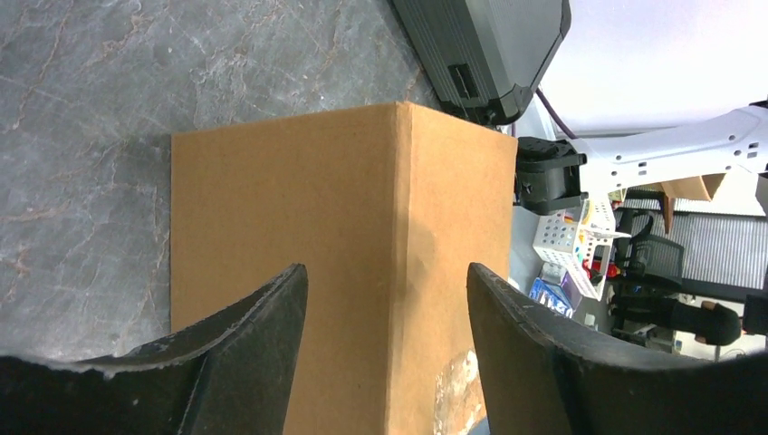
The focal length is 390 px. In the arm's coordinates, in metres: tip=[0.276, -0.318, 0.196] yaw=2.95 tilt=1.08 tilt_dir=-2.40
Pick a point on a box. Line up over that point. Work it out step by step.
Box: pixel (360, 192)
Where the gripper would land: (379, 266)
Gap right in the picture ≈ 0.001 m
Gap up in the picture ≈ 0.028 m
Picture right, in the arm's axes = (cos(yaw), sin(yaw)) = (cos(2.95), sin(2.95)) = (-0.982, 0.190)
Picture up, in the arm's axes = (-sin(yaw), cos(yaw)) = (-0.190, -0.982)
Move = gap right * picture right + gap up * picture up = 0.001 * (-0.982, 0.190) + 0.028 * (-0.190, -0.982) = (-0.006, -0.027) m
Target = tip + move = (0.276, -0.318) + (-0.006, -0.027) = (0.270, -0.345) m
Distance to move = sqrt((-0.006)^2 + (-0.027)^2) = 0.028 m
Already lined up (within 0.02 m)? 0.028 >= 0.02, so no
